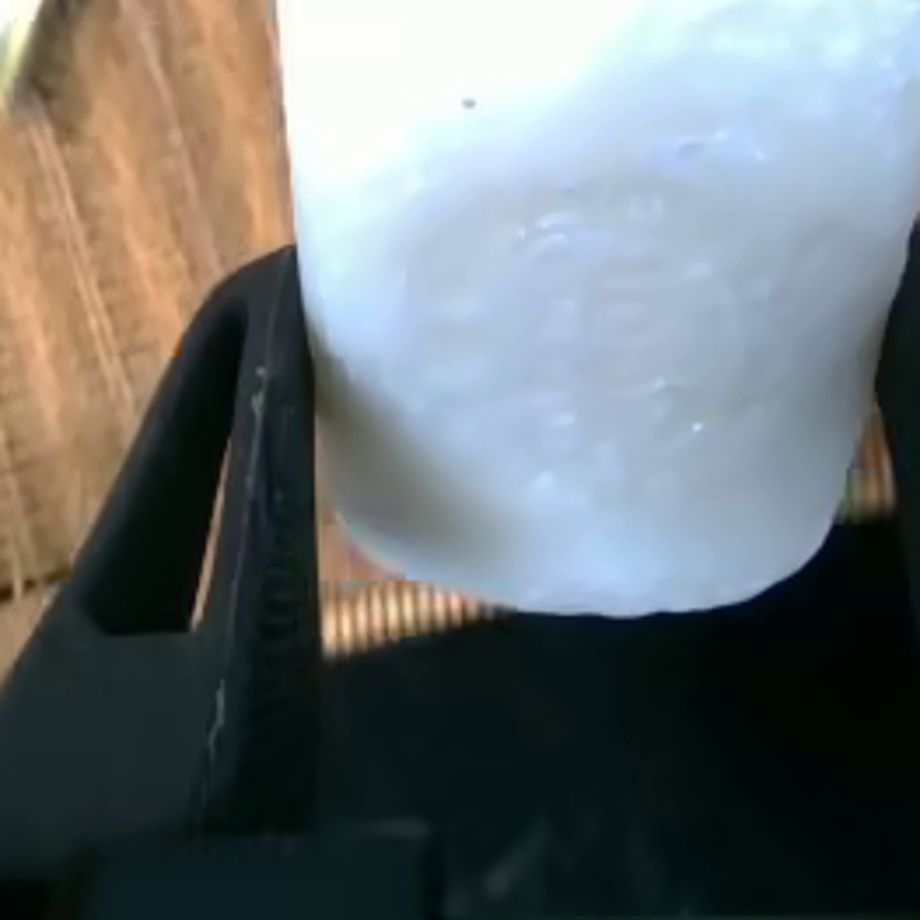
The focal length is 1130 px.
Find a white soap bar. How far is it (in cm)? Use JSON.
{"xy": [613, 36], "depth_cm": 9.4}
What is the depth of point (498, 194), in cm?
10.0
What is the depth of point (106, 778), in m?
0.068
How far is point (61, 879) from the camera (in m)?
0.064
